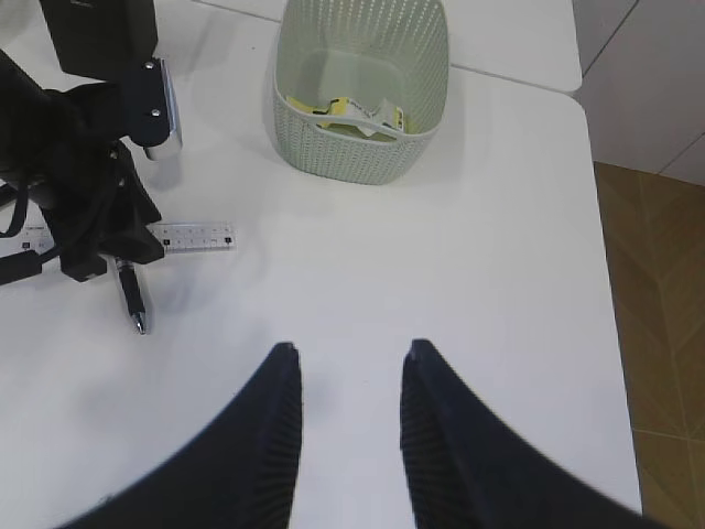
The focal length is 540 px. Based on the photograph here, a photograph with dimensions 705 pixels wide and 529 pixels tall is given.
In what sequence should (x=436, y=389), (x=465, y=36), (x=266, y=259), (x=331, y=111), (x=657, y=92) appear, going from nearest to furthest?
(x=436, y=389) < (x=266, y=259) < (x=331, y=111) < (x=465, y=36) < (x=657, y=92)

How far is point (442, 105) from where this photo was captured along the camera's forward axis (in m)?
0.478

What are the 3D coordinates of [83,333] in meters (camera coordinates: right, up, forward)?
(-0.201, -0.066, 0.405)

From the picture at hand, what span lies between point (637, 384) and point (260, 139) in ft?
3.897

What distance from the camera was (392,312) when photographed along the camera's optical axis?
1.514 feet

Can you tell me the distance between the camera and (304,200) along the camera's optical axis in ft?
1.646

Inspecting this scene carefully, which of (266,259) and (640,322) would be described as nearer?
(266,259)

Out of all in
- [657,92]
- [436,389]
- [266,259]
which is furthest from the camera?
[657,92]

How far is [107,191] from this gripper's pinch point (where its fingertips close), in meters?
0.264

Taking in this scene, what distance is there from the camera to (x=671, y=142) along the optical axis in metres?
1.521

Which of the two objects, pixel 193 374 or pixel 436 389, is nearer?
pixel 436 389

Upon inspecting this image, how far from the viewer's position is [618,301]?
141.7 cm

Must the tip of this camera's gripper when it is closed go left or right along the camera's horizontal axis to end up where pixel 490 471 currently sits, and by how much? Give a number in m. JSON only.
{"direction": "right", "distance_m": 0.019}

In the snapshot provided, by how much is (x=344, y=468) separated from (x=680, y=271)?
1.434 metres

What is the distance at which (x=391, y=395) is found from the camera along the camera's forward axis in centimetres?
42.6

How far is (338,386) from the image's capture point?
0.421 meters

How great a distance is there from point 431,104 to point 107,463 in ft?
1.303

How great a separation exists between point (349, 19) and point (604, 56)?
957 mm

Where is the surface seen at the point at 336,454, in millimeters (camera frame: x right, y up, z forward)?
(-13, -154, 397)

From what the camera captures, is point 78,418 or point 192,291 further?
point 192,291

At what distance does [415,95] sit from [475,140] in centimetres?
8.0

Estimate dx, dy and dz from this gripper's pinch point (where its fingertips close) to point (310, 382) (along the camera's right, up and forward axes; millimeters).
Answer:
(-33, -82, 297)

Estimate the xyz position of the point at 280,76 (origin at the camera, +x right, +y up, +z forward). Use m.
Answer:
(-0.066, 0.150, 0.486)

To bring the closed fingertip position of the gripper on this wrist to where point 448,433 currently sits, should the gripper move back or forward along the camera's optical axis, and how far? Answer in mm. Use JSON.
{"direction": "back", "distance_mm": 40}

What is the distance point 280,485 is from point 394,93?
21.40 inches

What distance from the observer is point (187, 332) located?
41.9 cm

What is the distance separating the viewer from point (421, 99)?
547 millimetres
